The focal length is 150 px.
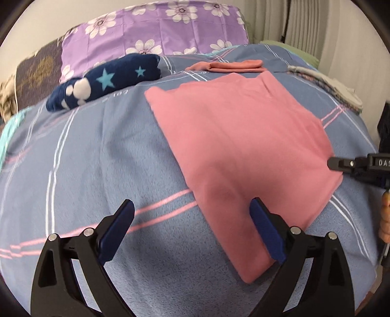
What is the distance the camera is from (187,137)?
0.154 metres

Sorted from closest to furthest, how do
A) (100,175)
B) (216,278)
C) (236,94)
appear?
(216,278) → (100,175) → (236,94)

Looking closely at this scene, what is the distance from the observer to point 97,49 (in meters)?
0.620

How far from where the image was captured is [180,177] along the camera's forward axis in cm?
14.2

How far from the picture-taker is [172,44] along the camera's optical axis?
77.9cm

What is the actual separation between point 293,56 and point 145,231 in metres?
1.058

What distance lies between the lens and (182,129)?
16.2 cm

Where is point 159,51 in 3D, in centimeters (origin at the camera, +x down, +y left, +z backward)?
(-68.8, 21.9, -76.9)

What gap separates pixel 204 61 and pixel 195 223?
752 mm

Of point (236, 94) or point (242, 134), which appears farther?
point (236, 94)

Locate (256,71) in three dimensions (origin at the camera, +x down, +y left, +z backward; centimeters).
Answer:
(-24.9, -17.9, -34.8)

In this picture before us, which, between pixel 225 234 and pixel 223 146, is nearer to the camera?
pixel 225 234

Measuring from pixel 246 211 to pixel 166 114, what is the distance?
14.4cm

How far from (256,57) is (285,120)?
646mm

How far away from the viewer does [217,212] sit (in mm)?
108

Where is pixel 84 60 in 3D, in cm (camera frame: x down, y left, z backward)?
(-62.7, 69.9, -61.3)

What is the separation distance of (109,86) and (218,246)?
40.2cm

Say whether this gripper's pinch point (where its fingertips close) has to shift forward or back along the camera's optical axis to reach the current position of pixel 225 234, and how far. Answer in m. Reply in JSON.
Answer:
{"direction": "back", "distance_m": 0.033}

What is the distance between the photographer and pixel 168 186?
0.448 feet

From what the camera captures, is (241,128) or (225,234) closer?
(225,234)

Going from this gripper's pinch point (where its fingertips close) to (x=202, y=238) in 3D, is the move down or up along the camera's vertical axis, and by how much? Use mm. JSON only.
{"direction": "down", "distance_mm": 27}

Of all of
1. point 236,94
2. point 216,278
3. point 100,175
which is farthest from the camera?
point 236,94

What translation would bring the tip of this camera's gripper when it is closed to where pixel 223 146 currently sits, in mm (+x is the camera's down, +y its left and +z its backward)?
(-47, -30, -17)

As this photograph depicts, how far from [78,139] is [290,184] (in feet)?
0.962

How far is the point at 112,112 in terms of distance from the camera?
22.8 centimetres

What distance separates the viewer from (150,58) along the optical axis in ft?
0.985

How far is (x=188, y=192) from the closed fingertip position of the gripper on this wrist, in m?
0.006
